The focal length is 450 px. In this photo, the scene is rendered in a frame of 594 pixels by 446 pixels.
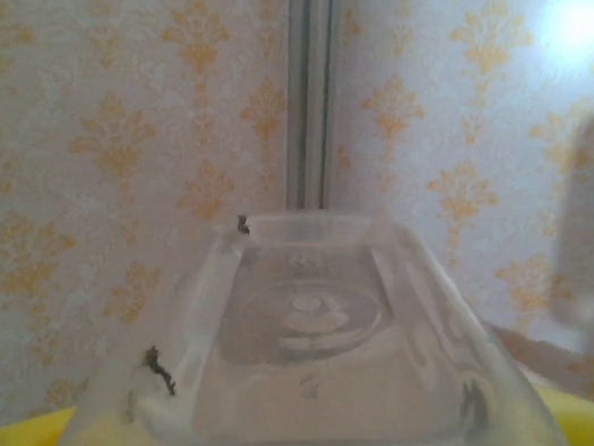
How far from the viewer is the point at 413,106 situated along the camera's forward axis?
1.229 ft

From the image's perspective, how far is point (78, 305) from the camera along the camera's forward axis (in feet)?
1.00

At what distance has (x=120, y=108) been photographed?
28.8 cm

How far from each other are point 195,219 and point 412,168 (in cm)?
19.1

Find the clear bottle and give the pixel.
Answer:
(312, 337)

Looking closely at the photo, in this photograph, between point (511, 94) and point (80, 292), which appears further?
point (511, 94)

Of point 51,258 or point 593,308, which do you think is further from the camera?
point 593,308

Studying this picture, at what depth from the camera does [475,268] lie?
1.261ft

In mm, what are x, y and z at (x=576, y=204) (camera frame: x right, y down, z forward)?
(204, -13, 319)

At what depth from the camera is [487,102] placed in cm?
33.6

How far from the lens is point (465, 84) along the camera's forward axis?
0.34 m

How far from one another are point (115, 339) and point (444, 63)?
32.8cm

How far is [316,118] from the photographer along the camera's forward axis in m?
0.41

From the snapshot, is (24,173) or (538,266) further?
(538,266)

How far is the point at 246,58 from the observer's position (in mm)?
358

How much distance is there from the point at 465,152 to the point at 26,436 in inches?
13.83

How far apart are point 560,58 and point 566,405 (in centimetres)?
30.0

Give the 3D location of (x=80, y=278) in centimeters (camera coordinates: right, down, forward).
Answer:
(-14.3, 3.7, 29.9)
